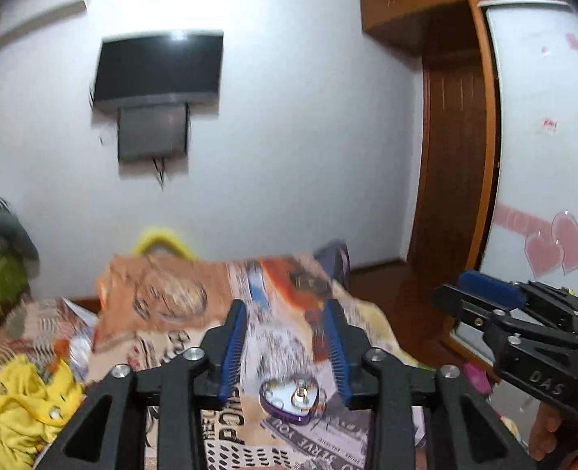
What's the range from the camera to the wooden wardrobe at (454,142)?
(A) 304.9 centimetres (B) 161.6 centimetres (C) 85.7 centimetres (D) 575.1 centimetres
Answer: (B)
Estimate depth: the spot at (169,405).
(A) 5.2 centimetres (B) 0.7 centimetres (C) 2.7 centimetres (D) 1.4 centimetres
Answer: (A)
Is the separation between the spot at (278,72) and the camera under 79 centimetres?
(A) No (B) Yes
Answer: (A)
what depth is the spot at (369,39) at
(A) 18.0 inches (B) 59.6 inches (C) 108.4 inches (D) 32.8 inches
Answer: (B)
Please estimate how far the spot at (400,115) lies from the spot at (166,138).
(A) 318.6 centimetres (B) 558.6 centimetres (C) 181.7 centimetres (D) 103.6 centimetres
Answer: (C)
